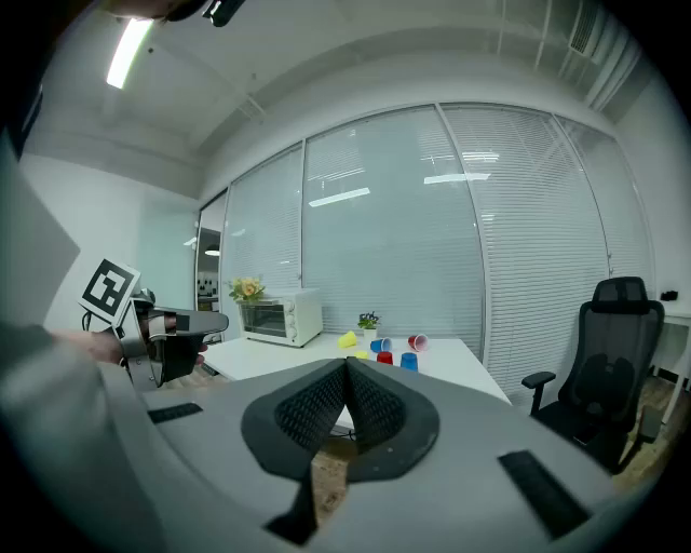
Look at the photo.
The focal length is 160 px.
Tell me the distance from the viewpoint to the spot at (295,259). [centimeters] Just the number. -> 111.2
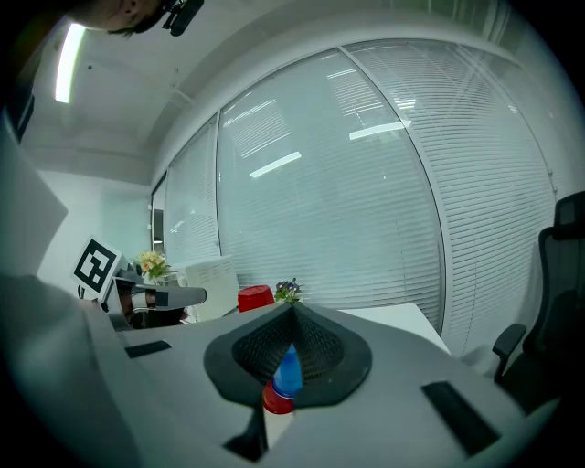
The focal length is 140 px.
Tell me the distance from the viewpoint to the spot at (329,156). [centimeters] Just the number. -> 53.7
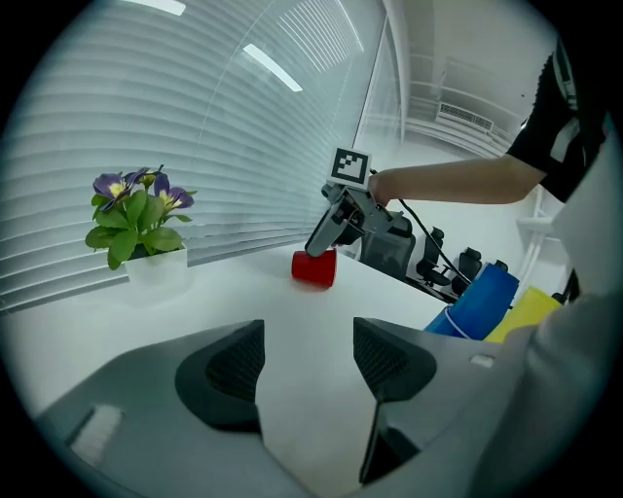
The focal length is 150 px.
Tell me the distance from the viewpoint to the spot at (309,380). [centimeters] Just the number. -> 11.8
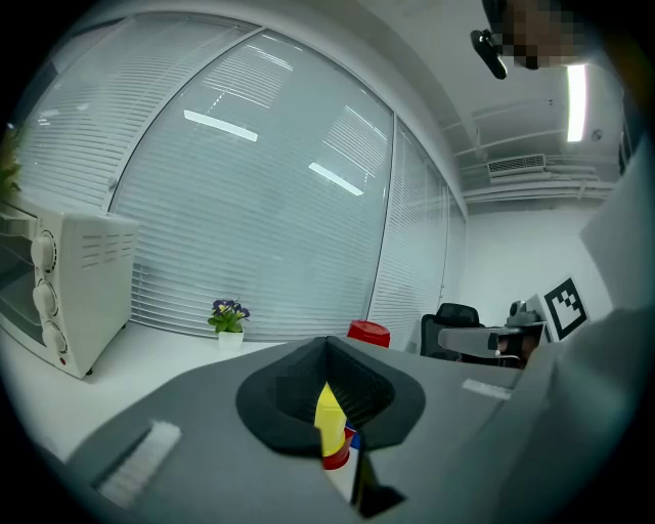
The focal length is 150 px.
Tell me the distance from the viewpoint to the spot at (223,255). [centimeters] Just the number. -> 41.4
